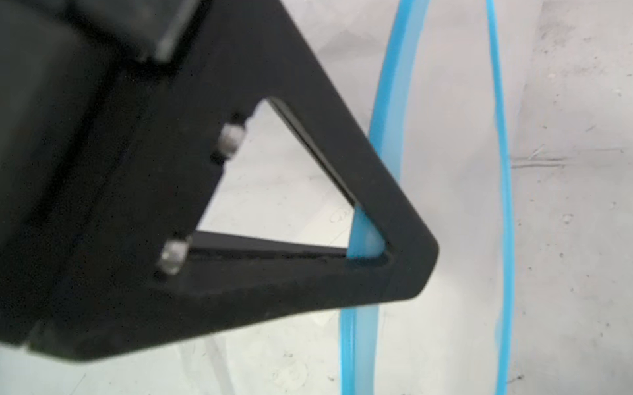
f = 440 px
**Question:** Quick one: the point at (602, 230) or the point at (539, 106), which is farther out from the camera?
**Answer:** I'd go with the point at (539, 106).

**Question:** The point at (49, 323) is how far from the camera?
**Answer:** Depth: 7.4 cm.

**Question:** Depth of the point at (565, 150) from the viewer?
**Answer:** Its depth is about 18.9 cm.

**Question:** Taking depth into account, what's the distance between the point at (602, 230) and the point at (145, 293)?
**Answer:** My estimate is 16.2 cm.

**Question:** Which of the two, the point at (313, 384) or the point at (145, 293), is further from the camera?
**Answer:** The point at (313, 384) is further away.

